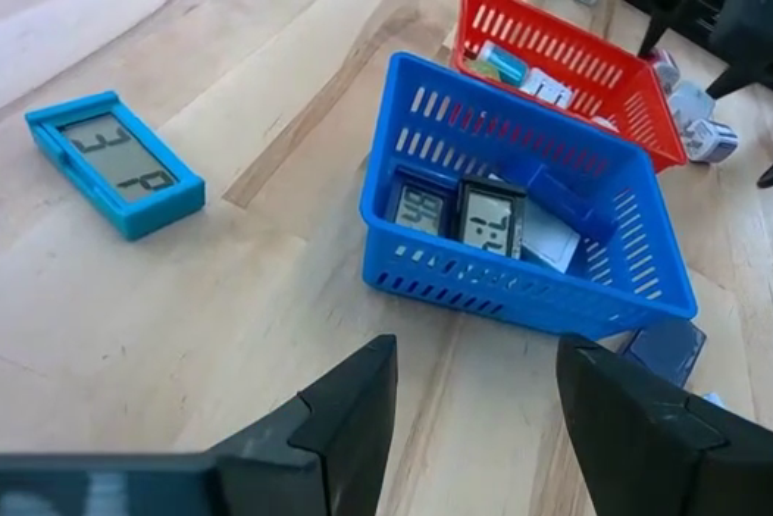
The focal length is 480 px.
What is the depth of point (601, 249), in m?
0.27
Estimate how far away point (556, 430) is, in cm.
21.7
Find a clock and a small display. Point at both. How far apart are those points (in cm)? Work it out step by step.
Clock: pixel (96, 140), depth: about 19.3 cm
Small display: pixel (131, 169), depth: about 19.2 cm
Difference across the image: about 2.0 cm
Depth difference = 19.3 - 19.2 = 0.1 cm
Distance = sqrt(difference across the image^2 + depth difference^2) = sqrt(2.0^2 + 0.1^2) = 2.0 cm
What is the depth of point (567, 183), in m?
0.28
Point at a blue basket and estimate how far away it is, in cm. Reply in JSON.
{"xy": [457, 127], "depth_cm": 25.8}
